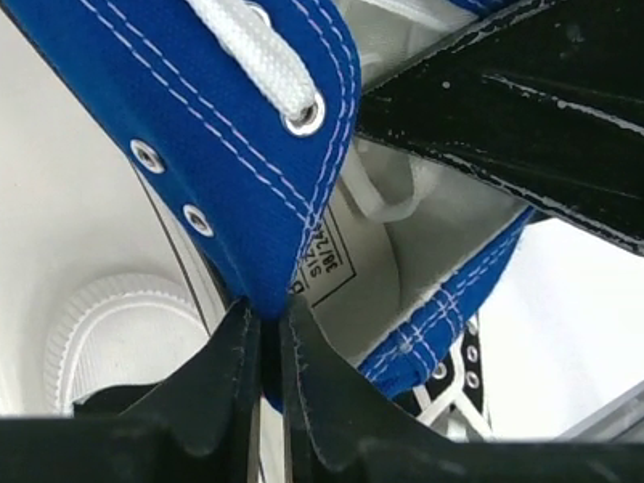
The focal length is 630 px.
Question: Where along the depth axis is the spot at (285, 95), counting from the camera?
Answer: 10.7 cm.

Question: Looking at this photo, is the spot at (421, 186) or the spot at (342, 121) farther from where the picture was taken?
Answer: The spot at (421, 186).

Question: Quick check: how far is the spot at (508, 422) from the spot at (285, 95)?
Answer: 38.1 cm.

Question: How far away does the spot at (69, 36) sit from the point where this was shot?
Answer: 10.1 cm.

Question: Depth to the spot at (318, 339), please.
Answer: 11.3 cm.

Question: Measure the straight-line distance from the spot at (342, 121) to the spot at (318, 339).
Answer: 4.0 cm.

